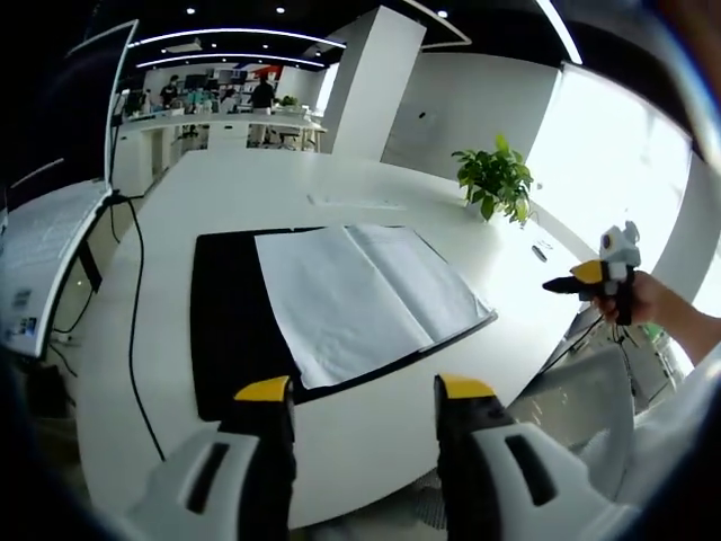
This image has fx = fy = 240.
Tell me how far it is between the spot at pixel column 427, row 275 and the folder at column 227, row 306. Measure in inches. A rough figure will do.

Around 13 inches.

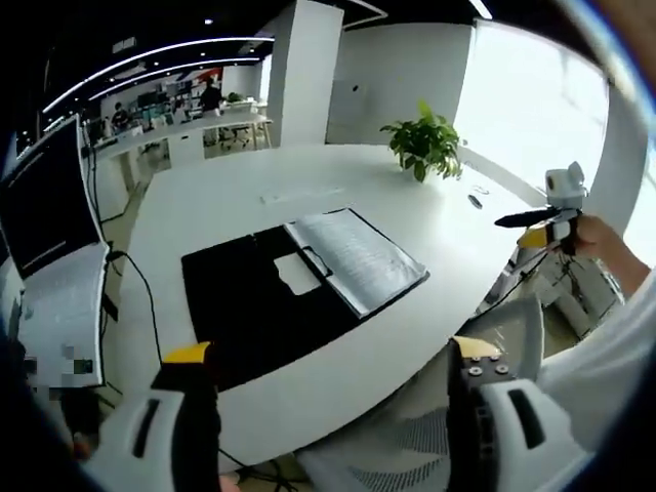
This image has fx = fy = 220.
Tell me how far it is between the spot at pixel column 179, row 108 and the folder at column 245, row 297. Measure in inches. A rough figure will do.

Around 188 inches.

